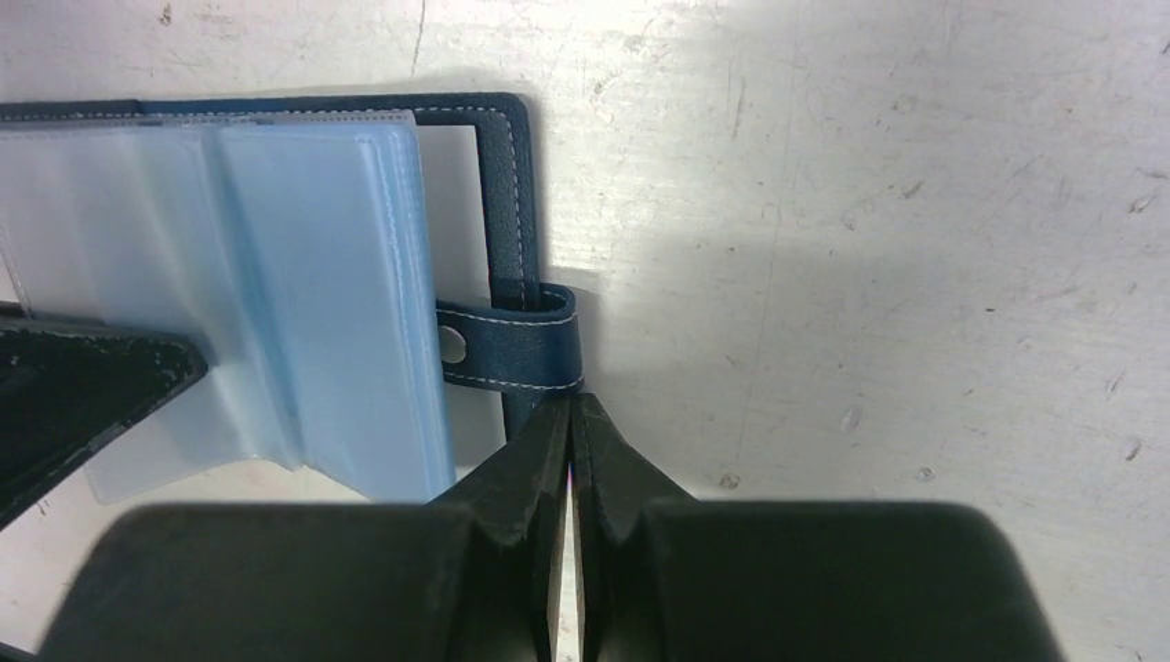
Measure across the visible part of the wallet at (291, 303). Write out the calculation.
Real size ~ 9.8 cm
Endpoints: (287, 98), (295, 466)
Size in the image = sqrt((295 - 287)**2 + (466 - 98)**2) = 368 px
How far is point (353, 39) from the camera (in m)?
0.129
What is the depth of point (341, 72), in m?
0.133
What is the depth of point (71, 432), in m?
0.137
